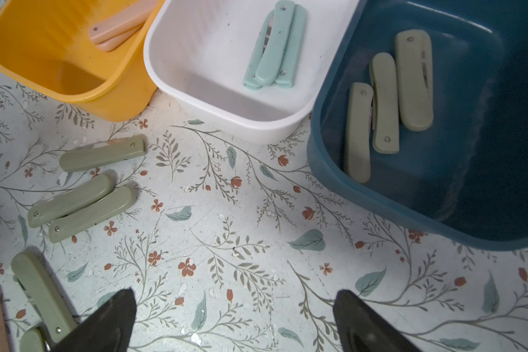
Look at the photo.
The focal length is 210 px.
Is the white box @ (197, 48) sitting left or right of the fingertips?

left

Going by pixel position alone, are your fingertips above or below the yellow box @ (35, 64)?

below

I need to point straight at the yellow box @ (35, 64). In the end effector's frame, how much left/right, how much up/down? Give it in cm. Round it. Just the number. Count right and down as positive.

(-25, -9)

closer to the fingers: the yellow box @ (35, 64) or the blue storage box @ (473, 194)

blue storage box

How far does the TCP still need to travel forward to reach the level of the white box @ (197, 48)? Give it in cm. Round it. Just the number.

23

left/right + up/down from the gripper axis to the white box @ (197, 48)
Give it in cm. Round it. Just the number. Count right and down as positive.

(-5, -11)

